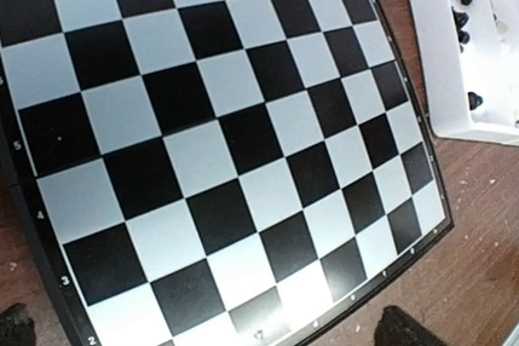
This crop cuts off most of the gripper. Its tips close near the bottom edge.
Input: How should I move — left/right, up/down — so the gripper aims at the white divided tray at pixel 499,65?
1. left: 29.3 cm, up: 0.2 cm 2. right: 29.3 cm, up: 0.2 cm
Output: 2. right: 29.3 cm, up: 0.2 cm
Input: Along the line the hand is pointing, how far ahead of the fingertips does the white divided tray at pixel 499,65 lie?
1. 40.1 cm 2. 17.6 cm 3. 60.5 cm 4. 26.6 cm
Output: 4. 26.6 cm
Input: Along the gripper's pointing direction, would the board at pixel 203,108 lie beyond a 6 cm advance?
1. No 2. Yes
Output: 2. Yes
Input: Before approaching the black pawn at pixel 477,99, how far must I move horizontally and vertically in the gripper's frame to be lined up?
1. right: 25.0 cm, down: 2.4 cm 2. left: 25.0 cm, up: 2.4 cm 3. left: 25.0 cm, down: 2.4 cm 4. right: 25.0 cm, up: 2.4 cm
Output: 1. right: 25.0 cm, down: 2.4 cm
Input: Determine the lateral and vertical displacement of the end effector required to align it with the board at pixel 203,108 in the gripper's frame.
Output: left: 0.2 cm, up: 0.7 cm
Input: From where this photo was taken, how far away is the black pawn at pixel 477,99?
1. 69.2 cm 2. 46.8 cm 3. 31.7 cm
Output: 3. 31.7 cm
